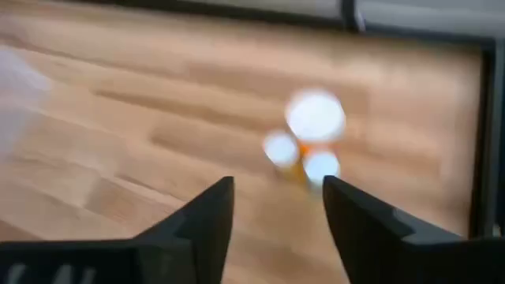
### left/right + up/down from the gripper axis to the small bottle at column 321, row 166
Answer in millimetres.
right: 41; down: 36

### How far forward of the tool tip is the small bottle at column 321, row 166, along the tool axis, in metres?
0.092

